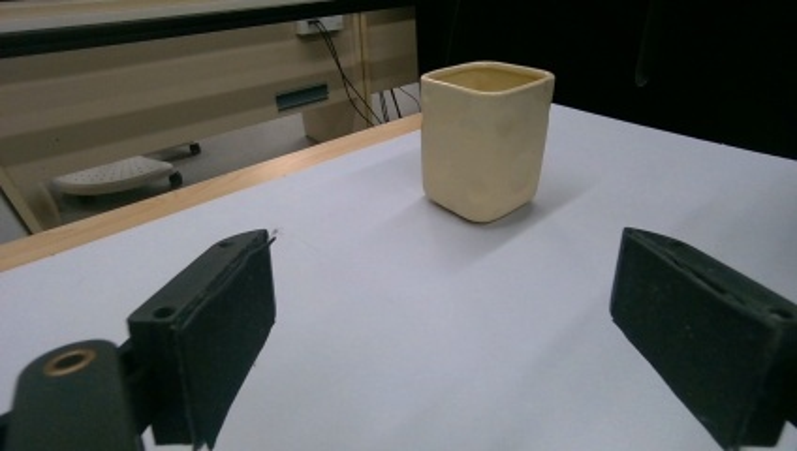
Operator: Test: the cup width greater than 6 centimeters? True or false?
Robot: true
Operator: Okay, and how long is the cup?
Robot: 13.8 centimeters
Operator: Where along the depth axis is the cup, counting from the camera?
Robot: 28.8 centimeters
